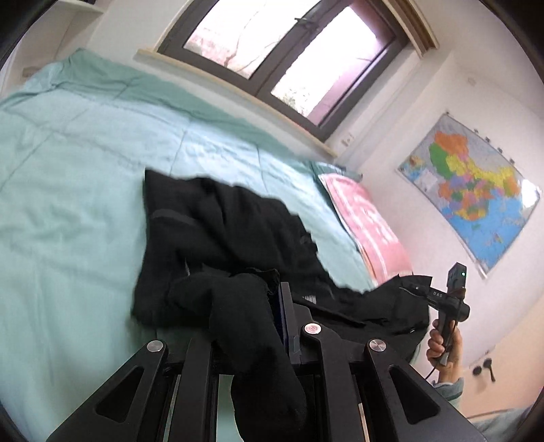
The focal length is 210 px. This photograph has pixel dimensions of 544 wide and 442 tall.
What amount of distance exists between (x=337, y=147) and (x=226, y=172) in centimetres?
91.5

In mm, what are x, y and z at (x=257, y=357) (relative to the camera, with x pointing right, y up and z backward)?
(-4, -45, -67)

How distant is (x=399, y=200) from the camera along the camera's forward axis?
1106mm

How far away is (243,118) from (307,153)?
469 millimetres

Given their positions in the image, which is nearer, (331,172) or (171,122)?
(171,122)

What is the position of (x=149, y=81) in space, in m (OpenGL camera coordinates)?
(-0.520, 0.666, -0.630)

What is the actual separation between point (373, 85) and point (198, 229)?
1.48 m

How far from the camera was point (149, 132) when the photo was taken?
51.1 cm

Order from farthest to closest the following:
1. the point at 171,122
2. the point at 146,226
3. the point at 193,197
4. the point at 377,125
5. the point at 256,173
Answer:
the point at 377,125
the point at 256,173
the point at 171,122
the point at 193,197
the point at 146,226

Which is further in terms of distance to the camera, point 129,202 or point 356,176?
point 356,176

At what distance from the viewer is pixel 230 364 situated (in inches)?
2.70

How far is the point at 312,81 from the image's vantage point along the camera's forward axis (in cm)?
101.1

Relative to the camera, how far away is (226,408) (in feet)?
0.59

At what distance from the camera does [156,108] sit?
0.64 m

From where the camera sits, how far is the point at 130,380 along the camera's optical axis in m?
0.05

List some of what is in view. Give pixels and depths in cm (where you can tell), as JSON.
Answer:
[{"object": "teal bed cover", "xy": [68, 204]}, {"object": "pink pillow", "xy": [367, 224], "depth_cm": 95.0}, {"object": "window", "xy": [278, 51]}, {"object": "black jacket", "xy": [218, 238], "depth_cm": 33.7}]

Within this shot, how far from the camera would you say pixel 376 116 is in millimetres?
1110

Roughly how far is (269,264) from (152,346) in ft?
0.97
